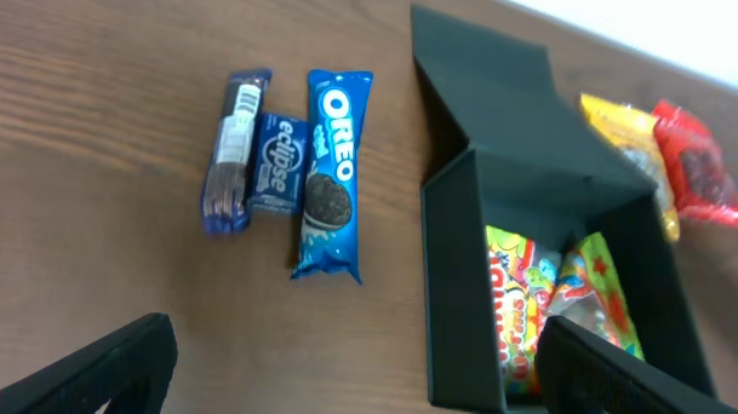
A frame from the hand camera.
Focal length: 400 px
With a dark bar growing down from the image's top, would the Oreo packet at pixel x=338, y=91 stay uncovered longer than the blue Eclipse gum pack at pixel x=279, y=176?
Answer:
no
Which way, left or right, would I slide the gripper in a photo edit to move it away from the blue Eclipse gum pack?
Answer:
right
